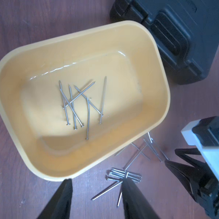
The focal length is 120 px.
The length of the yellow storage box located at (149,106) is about 24.6 cm.
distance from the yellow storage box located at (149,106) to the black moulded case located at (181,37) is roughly 13.5 cm
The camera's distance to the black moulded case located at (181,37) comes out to 23.4 cm.
